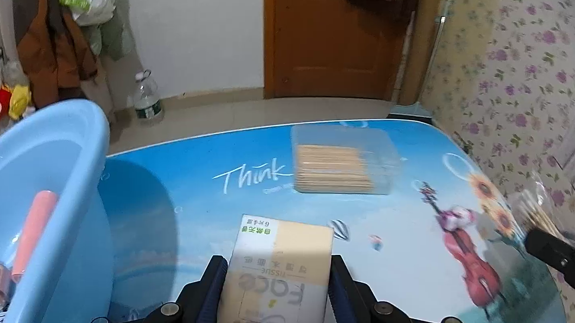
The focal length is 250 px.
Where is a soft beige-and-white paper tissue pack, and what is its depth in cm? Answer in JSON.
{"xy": [277, 283], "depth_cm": 10.1}
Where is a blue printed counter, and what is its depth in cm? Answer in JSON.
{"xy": [197, 207], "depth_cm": 18.9}
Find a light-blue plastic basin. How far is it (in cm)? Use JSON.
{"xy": [74, 210], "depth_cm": 6.2}
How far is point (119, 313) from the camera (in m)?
0.124
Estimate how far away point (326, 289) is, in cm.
10.1
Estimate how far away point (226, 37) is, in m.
1.136
